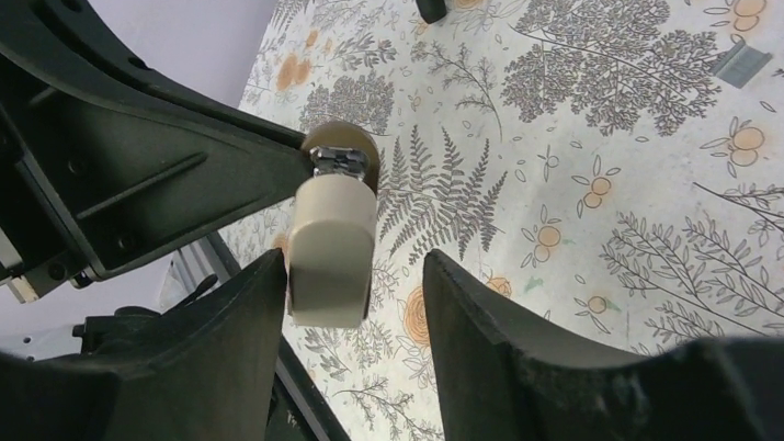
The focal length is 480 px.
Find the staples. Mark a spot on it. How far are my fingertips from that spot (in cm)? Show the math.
Where the fingertips would meet: pixel (352, 260), depth ≈ 14.9 cm
Staples: pixel (742, 63), depth ≈ 20.0 cm
Forward = object depth - fingertip depth = 20.0 - 14.9 = 5.1 cm
Right of the fingertips ≈ 16.6 cm
Down from the fingertips ≈ -7.7 cm
Total distance = √(forward² + right² + down²) = √(5.1² + 16.6² + (-7.7)²) = 19.0 cm
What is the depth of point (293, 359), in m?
0.427
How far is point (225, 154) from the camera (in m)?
0.152
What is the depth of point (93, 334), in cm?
41.5
